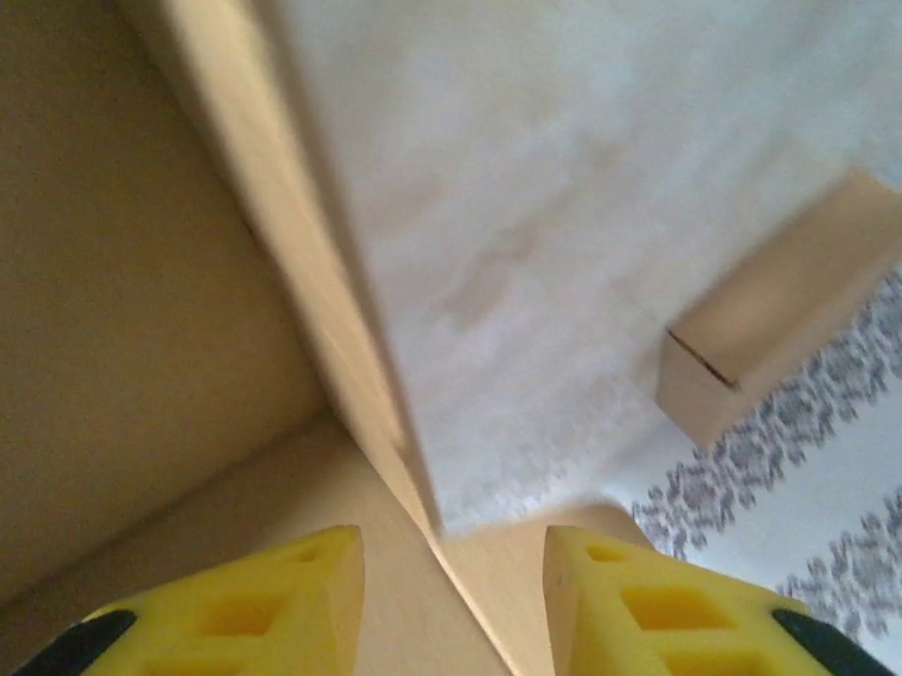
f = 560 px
Operator: How far should the end effector advance along its axis to be level with the brown box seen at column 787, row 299?
Robot: about 21.9 centimeters
Operator: Where does the brown box sit laterally compared with the fingertips?
Robot: 18.9 centimeters to the right
